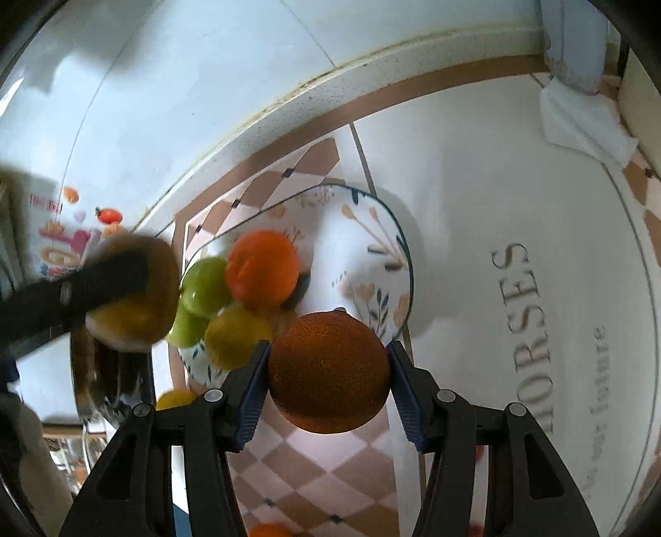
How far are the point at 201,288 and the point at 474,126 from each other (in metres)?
0.291

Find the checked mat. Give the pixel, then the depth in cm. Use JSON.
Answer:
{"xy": [322, 474], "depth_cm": 17.8}

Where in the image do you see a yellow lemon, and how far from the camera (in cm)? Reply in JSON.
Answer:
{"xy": [176, 398], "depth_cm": 23.1}

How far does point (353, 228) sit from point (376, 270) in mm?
39

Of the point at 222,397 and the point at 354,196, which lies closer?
the point at 222,397

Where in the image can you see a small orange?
(265, 529)

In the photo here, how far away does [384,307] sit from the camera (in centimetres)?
16.9

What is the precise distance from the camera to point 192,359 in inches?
9.91

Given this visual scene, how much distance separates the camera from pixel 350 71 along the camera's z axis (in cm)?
19.8

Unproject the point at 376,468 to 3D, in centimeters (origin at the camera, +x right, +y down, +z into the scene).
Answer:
(3.7, 14.8, 15.9)

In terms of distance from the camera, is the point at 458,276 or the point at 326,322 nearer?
the point at 326,322

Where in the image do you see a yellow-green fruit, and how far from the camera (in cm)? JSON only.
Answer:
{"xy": [237, 340], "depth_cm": 17.2}

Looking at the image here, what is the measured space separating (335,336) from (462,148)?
0.189 m

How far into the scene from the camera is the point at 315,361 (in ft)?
0.278

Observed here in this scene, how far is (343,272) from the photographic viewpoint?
0.196 meters

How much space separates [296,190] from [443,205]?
146 mm

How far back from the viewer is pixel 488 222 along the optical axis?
0.155 m

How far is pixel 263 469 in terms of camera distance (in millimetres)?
207

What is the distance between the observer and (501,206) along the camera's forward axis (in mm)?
151

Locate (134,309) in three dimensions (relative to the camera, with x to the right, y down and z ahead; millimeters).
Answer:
(-82, 12, 85)
